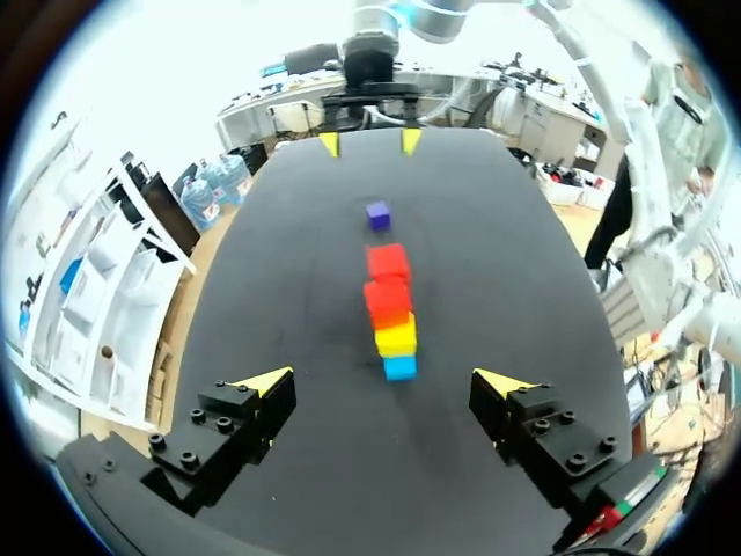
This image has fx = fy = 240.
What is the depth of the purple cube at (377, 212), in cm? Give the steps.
Real size ≈ 4.7 cm
Endpoints: (375, 202), (383, 230)
Size in pixels = √((383 - 375)² + (230 - 202)²) = 29 px
Distance = focal length · real size / size in pixels = 240 · 4.7 / 29 = 38.9 cm
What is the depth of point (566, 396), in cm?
21.7
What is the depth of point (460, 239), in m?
0.37
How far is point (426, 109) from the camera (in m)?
2.13
